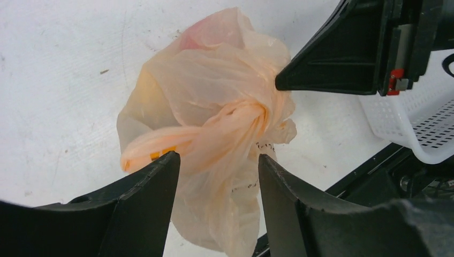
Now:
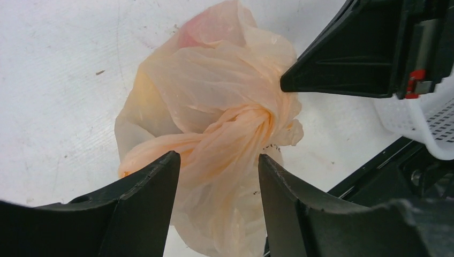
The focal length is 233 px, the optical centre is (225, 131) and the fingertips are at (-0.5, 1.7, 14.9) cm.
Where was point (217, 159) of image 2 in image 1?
[214, 148]
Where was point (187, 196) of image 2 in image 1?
[185, 183]
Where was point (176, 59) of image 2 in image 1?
[178, 59]
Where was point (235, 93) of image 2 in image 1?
[233, 89]
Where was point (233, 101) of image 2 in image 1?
[231, 96]
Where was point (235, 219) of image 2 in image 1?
[230, 207]
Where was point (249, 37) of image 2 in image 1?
[247, 40]
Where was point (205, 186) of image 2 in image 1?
[202, 173]
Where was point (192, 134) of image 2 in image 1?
[191, 127]
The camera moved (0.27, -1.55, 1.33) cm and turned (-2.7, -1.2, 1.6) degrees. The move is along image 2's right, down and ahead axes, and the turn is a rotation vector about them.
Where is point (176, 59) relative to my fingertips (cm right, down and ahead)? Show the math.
Match in image 1: (178, 59)
Lens distortion: small
Without the rotation = (178, 59) rotated by (2.7, 1.2, -1.6) degrees = (180, 48)
Shift in y = 48 - 59 = -11 px
Pixels from centre = 48 - 131 = -83 px
Depth = (focal length * move down - pixels from centre * move ahead) / shift = (233 * (-1.55) - (-83) * 1.33) / (-11) = (-361.15 - (-110.39)) / (-11) = -250.76 / (-11) = 22.8 cm
Right of the camera = (x - centre x) * depth / focal length = (176 - 225) * 22.8 / 233 = -4.8 cm
Down from the camera = (y - centre y) * depth / focal length = (59 - 131) * 22.8 / 233 = -7.0 cm
Offset = (right, down, depth) - fingertips = (-4.8, -7.0, 22.8) - (-0.5, 1.7, 14.9) = (-4.3, -8.7, 7.9) cm
Is that point where the fingertips would close? no
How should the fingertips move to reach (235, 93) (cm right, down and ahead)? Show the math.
Match in image 1: (233, 89)
Lens distortion: small
Without the rotation = (233, 89) rotated by (2.7, 1.2, -1.6) degrees = (237, 77)
Shift in y = 77 - 93 = -16 px
Pixels from centre = 77 - 131 = -54 px
Depth = (focal length * move down - pixels from centre * move ahead) / shift = (233 * (-1.55) - (-54) * 1.33) / (-16) = (-361.15 - (-71.82)) / (-16) = -289.33 / (-16) = 18.1 cm
Right of the camera = (x - centre x) * depth / focal length = (235 - 225) * 18.1 / 233 = 0.8 cm
Down from the camera = (y - centre y) * depth / focal length = (93 - 131) * 18.1 / 233 = -3.0 cm
Offset = (right, down, depth) - fingertips = (0.8, -3.0, 18.1) - (-0.5, 1.7, 14.9) = (1.3, -4.7, 3.2) cm
Is that point where the fingertips would close? no
